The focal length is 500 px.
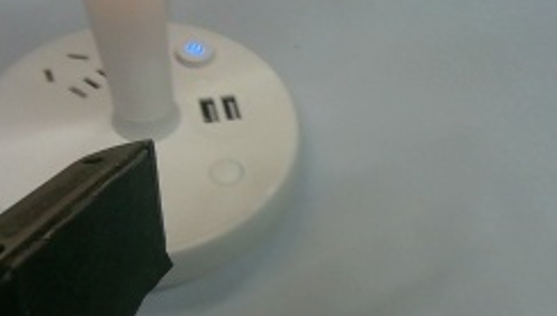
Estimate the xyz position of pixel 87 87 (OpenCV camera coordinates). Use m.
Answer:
(-0.073, -0.028, 0.204)

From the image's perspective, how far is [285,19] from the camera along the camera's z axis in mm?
286

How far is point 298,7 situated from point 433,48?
0.084 m

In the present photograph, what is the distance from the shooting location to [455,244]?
0.684 feet

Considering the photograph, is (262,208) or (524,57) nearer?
(262,208)

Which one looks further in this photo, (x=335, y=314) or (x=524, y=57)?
(x=524, y=57)

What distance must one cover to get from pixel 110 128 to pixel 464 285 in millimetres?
152

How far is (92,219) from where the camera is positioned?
0.075 metres

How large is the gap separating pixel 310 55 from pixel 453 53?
8.8 cm

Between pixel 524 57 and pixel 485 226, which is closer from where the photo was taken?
pixel 485 226

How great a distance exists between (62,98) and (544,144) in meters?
0.228

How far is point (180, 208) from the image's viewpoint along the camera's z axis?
0.581 feet

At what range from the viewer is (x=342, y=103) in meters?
0.251

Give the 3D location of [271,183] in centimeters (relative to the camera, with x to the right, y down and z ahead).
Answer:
(-0.2, 0.9, 18.7)

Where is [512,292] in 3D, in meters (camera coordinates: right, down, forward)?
(0.098, 0.057, 0.197)

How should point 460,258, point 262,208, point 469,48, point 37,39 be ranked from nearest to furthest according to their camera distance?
point 262,208 < point 460,258 < point 37,39 < point 469,48

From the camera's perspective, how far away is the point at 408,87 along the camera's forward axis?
0.263 meters

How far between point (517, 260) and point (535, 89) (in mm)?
117

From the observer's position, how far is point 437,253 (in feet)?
0.674

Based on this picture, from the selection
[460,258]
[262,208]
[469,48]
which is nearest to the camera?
[262,208]

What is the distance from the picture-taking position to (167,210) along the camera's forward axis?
0.579 ft

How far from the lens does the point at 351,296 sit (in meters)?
0.192

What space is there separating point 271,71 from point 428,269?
10.9 centimetres
